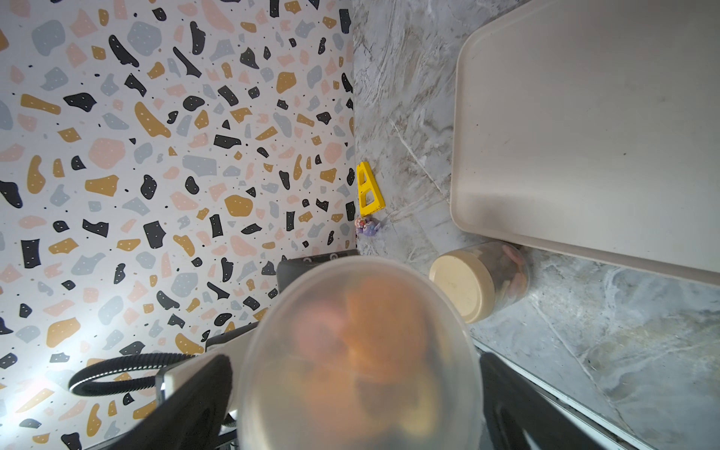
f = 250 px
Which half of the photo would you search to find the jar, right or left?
right
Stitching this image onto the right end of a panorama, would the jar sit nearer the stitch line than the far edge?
no
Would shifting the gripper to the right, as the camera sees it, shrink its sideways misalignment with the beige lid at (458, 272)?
yes
